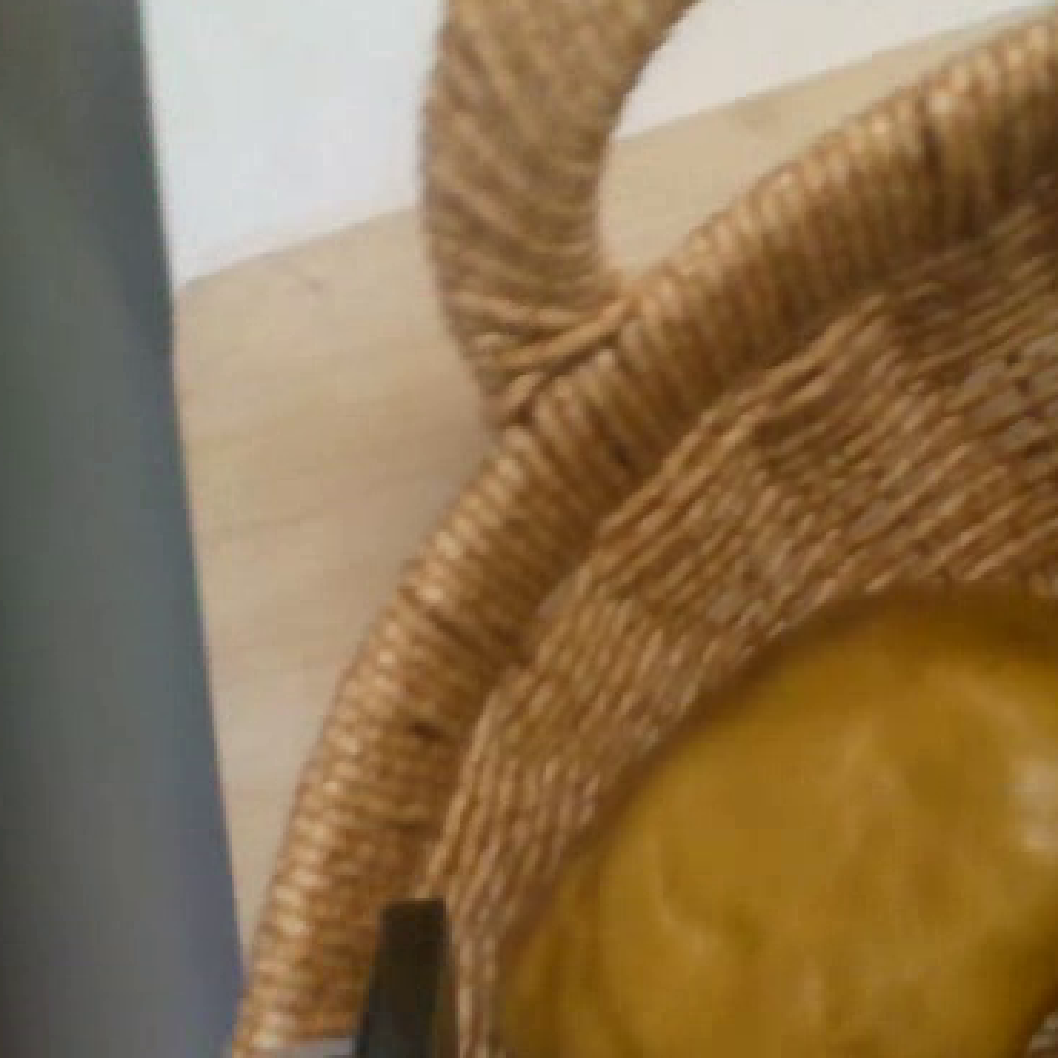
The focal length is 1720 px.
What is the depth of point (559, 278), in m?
0.181
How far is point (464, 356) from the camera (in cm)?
18.9
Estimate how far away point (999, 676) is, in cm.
19.1
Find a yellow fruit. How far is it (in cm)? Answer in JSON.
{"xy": [776, 987], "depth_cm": 18.9}
